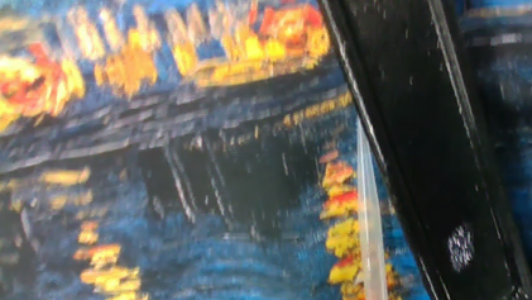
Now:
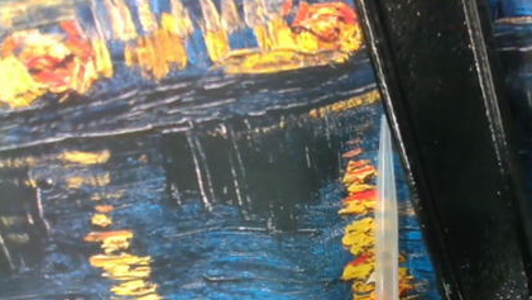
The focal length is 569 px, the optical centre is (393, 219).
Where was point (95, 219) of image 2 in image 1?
[81, 237]
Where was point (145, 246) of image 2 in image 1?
[133, 260]
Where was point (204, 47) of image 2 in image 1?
[172, 61]
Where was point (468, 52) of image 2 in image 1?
[437, 52]
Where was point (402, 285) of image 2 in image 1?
[389, 281]
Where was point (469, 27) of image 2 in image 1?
[437, 27]
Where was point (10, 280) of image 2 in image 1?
out of view
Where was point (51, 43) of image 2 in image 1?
[20, 67]
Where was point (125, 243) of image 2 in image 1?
[113, 258]
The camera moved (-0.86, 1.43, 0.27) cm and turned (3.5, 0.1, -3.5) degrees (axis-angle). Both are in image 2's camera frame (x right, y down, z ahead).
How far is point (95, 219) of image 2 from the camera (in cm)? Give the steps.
Match in image 1: (81, 237)
Lens distortion: small
Corrected for the turn = (81, 237) rotated by (-3.5, -0.1, 3.5) degrees = (77, 253)
Disparity in y = 253 − 219 = 34 px
Pixels from centre = 253 − 219 = 34 px
Depth = (focal length × move down − pixels from centre × move ahead) / disparity = (569 × 1.43 − 34 × 0.27) / 34 = (813.67 − 9.18) / 34 = 804.49 / 34 = 23.7 cm
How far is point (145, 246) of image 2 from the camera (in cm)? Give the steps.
Match in image 1: (133, 260)
Lens distortion: small
Corrected for the turn = (133, 260) rotated by (-3.5, -0.1, 3.5) degrees = (127, 279)
Disparity in y = 279 − 246 = 33 px
Pixels from centre = 279 − 219 = 60 px
Depth = (focal length × move down − pixels from centre × move ahead) / disparity = (569 × 1.43 − 60 × 0.27) / 33 = (813.67 − 16.2) / 33 = 797.47 / 33 = 24.2 cm
